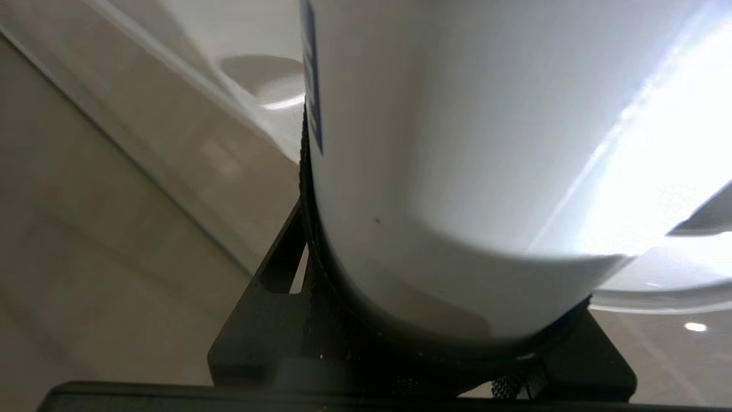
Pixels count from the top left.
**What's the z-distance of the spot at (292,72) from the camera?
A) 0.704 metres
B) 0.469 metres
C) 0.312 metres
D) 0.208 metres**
D)

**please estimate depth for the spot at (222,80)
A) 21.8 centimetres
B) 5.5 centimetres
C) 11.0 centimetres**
A)

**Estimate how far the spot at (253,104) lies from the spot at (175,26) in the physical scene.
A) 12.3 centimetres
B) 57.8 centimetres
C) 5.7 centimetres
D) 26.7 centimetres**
C)

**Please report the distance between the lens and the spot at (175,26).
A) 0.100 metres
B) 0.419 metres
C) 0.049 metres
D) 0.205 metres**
D)

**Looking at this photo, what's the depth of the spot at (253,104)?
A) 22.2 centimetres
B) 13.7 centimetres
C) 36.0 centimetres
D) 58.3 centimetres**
A)

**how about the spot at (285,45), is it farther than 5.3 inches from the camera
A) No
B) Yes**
B)

